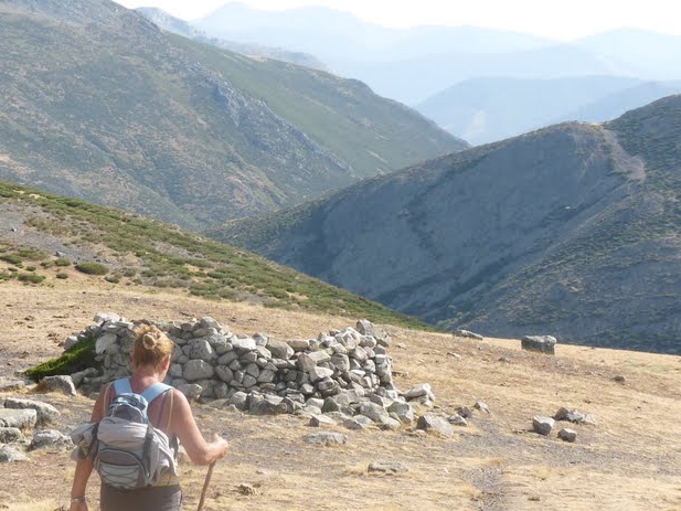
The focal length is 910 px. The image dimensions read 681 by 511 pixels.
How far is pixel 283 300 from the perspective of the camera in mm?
45865

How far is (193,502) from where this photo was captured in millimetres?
13477

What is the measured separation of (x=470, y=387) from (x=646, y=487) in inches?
398

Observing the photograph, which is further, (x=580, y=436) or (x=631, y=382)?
(x=631, y=382)

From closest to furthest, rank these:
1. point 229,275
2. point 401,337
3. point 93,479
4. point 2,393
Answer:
point 93,479
point 2,393
point 401,337
point 229,275

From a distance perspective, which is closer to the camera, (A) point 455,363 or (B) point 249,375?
(B) point 249,375

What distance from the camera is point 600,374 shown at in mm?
36438

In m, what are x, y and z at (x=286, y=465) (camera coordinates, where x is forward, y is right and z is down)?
(17.51, -1.05, 4.09)

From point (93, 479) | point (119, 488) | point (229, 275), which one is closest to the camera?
point (119, 488)

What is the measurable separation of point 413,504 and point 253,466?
3.25 meters

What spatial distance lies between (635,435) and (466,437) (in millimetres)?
6082

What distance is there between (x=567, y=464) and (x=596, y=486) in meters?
2.56

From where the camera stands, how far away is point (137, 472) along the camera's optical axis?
6234 millimetres

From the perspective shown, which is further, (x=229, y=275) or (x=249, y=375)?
(x=229, y=275)

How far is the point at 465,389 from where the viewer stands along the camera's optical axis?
28727mm

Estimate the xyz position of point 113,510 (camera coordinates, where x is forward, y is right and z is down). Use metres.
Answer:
(6.42, -1.65, 1.85)

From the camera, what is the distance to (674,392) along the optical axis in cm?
3476

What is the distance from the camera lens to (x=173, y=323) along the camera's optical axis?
2380cm

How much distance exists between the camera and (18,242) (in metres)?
50.0

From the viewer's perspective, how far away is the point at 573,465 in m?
21.4

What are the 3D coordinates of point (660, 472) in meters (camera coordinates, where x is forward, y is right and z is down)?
(21.71, 7.48, 5.12)

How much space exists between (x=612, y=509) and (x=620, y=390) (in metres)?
17.7

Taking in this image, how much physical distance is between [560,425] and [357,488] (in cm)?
1134
